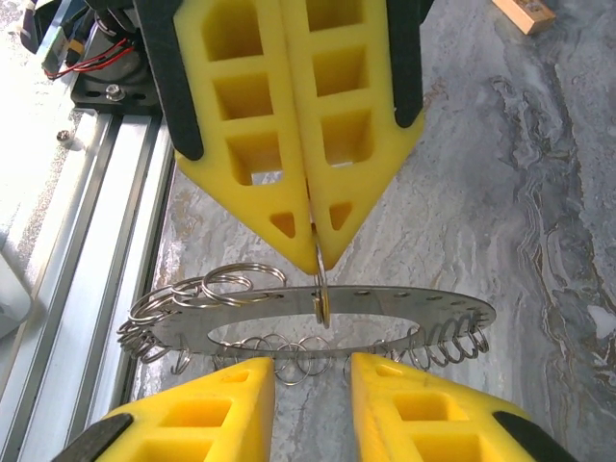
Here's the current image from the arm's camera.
Question: How far does point column 257, row 158 lie from the point of view of this shot?
(A) 5.0 cm (B) 8.6 cm
Answer: (B)

Question: For this image, is point column 169, row 409 less than 10 cm away from the camera?
(A) No (B) Yes
Answer: (B)

Question: What's the distance from my viewpoint to point column 71, row 83?
(A) 30.3 cm (B) 18.1 cm
Answer: (A)

Question: Please give distance of point column 71, row 83 from point column 188, row 364.
(A) 5.7 cm (B) 24.9 cm (C) 2.7 cm (D) 11.9 cm
Answer: (B)

